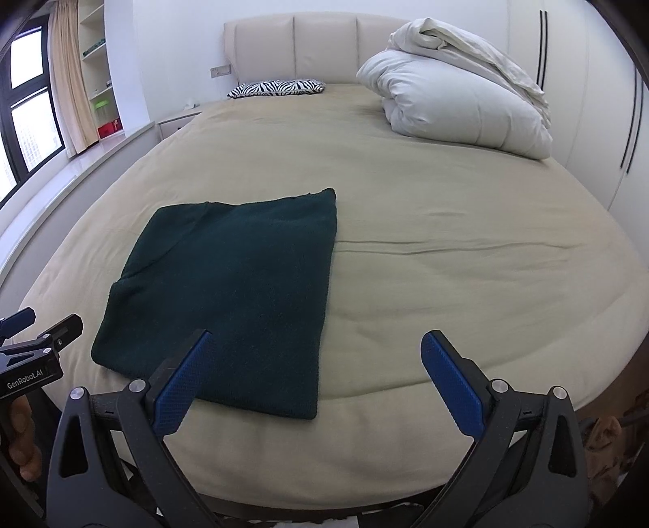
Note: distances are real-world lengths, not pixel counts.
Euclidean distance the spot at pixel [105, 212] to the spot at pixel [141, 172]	19.5 centimetres
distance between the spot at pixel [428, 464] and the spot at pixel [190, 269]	29.6 centimetres
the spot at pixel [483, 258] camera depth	28.6 centimetres
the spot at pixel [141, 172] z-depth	53.0 centimetres
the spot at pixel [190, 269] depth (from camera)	25.3 centimetres
